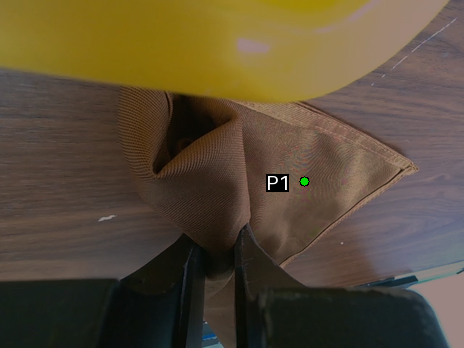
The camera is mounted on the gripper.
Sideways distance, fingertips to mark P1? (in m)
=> 0.049 to the right
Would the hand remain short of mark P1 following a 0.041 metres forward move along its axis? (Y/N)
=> N
